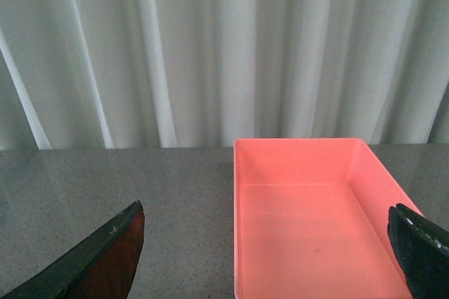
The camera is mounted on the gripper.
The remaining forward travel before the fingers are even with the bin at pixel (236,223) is 18 cm.
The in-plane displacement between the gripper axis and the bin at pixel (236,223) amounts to 1 cm left and 19 cm down.
